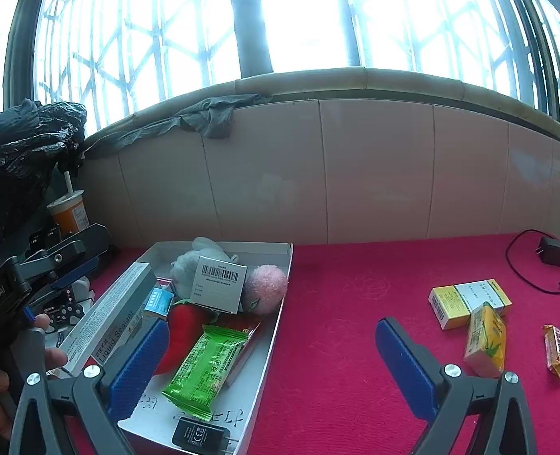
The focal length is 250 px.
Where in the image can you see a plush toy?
(191, 261)

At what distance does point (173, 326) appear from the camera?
0.756ft

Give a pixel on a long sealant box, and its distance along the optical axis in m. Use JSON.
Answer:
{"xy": [115, 318], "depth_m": 0.205}

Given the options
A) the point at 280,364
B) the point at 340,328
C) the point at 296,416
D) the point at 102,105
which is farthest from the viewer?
the point at 102,105

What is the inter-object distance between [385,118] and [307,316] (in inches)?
12.69

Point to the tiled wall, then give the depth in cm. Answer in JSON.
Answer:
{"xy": [375, 167], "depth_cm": 38.0}

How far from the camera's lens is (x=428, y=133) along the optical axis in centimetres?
34.2

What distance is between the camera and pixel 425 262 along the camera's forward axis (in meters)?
0.35

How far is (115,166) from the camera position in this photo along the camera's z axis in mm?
421

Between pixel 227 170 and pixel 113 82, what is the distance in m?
0.59

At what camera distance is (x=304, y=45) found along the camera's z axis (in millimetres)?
480

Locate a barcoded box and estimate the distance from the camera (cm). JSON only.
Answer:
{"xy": [219, 283], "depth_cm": 23.4}

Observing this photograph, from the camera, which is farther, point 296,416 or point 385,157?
point 385,157

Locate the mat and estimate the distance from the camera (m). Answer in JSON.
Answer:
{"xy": [335, 295], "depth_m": 0.317}

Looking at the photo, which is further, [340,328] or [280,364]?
[340,328]

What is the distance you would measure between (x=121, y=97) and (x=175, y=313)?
0.69m

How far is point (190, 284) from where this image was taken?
317 millimetres

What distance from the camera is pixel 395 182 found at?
385mm

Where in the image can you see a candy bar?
[555, 351]

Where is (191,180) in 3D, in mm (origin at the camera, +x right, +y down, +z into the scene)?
(-160, -88, 422)

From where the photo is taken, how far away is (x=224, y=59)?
0.51 meters

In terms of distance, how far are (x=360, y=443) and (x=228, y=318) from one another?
0.626ft

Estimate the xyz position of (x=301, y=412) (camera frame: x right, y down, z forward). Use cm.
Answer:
(2.0, 16.4, 17.4)
